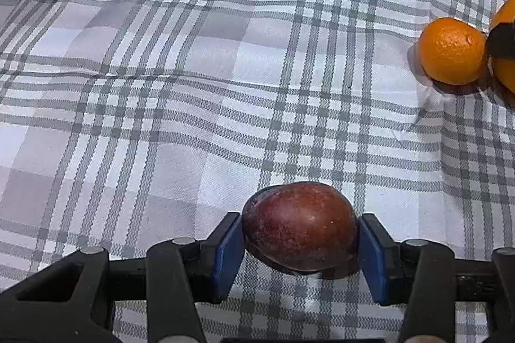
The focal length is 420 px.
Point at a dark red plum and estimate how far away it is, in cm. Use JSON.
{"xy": [299, 227], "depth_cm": 13.5}
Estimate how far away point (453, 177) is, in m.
0.19
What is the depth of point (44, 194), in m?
0.17
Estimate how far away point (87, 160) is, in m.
0.18
